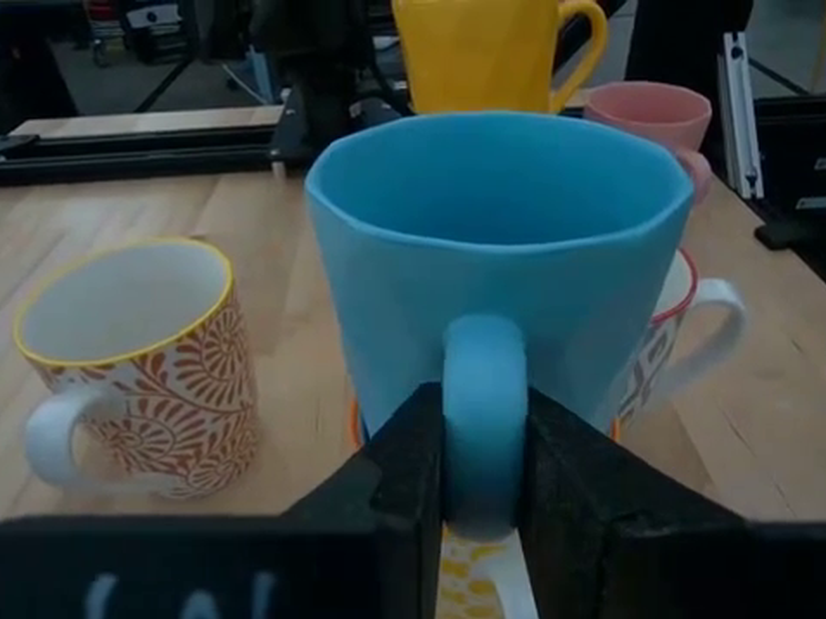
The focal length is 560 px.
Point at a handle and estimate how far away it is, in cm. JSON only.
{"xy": [486, 357], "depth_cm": 9.6}
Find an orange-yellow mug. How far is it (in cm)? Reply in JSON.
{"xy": [479, 44], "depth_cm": 28.6}
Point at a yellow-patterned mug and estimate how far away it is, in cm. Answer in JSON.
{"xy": [128, 331], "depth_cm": 27.0}
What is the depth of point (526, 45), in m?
0.29
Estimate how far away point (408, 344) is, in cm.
11.5
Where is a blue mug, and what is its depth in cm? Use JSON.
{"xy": [498, 216], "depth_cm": 17.3}
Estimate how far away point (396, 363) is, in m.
0.12
